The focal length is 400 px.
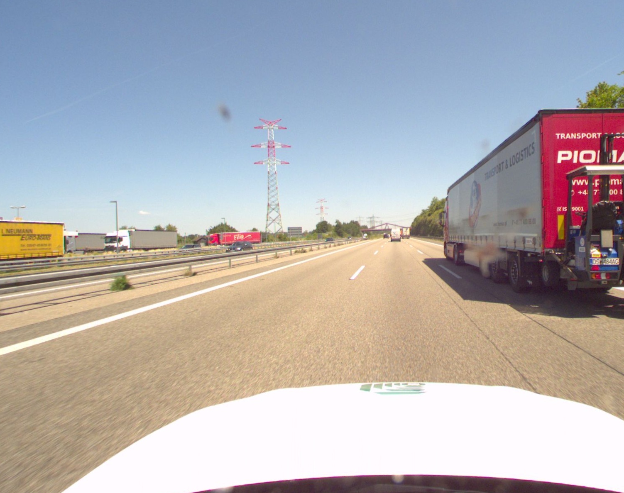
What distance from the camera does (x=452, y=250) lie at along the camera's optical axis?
19.9 m

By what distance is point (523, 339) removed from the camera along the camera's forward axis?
5.25m

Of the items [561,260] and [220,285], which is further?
[220,285]

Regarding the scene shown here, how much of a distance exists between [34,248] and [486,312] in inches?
1564

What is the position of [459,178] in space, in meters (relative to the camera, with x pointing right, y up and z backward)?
(6.70, 3.00, -17.12)

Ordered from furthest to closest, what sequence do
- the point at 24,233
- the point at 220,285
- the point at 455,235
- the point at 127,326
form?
the point at 24,233 > the point at 455,235 > the point at 220,285 > the point at 127,326

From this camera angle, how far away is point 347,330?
21.5 ft

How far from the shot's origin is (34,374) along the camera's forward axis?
524 cm

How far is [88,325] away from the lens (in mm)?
7948

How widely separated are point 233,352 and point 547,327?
15.6ft

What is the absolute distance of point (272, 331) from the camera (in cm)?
674

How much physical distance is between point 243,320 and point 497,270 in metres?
7.68

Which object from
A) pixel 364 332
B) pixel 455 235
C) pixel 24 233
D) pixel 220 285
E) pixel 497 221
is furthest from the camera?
pixel 24 233

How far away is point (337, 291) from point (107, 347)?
232 inches

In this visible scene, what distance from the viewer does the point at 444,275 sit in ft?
46.3

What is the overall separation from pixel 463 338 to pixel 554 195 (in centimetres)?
347

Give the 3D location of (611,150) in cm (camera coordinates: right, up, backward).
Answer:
(532, 169, -624)

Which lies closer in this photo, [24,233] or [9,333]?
[9,333]

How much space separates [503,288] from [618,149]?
5.06m

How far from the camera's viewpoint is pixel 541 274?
8.02 m

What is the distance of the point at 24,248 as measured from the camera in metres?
36.9

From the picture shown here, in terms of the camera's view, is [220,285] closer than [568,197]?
No

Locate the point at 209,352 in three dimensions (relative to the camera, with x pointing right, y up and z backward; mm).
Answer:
(-1275, -1369, -5717)
